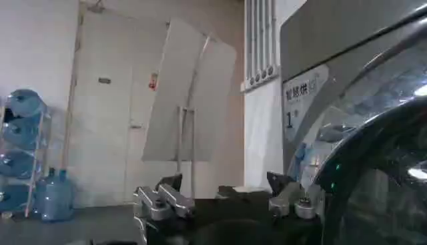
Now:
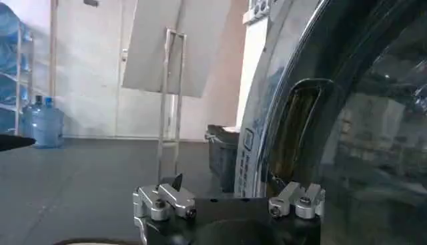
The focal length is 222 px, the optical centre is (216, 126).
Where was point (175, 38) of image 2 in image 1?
[186, 114]
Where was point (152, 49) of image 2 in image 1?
[168, 125]
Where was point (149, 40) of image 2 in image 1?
[166, 117]
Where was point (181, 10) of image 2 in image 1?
[191, 91]
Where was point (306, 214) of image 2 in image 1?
on the gripper
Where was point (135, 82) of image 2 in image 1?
[153, 154]
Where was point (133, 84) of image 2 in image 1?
[151, 156]
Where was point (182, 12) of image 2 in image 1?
[192, 92]
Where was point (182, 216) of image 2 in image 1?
on the gripper
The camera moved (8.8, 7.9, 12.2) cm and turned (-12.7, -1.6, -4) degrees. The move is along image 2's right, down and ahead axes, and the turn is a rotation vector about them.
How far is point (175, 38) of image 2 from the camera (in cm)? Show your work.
Match in image 1: (186, 114)
Lens distortion: small
Corrected for the turn = (186, 114) rotated by (12.7, 1.6, 4) degrees = (194, 61)
Disparity in y = 61 − 38 = 23 px
Pixels from centre = 61 − 126 = -65 px
Depth = (focal length × move down − pixels from centre × move ahead) ÷ disparity = (222 × 7.9 − (-65) × 12.2) ÷ 23 = (1753.8 − (-793)) ÷ 23 = 2546.8 ÷ 23 = 110.7 cm
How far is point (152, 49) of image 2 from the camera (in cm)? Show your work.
Match in image 1: (168, 125)
Lens distortion: small
Corrected for the turn = (168, 125) rotated by (12.7, 1.6, 4) degrees = (175, 72)
Disparity in x = 175 − 152 = 23 px
Pixels from centre = 175 − 216 = -41 px
Depth = (focal length × move right − pixels from centre × move ahead) ÷ disparity = (222 × 8.8 − (-41) × 12.2) ÷ 23 = (1953.6 − (-500.2)) ÷ 23 = 2453.8 ÷ 23 = 106.7 cm
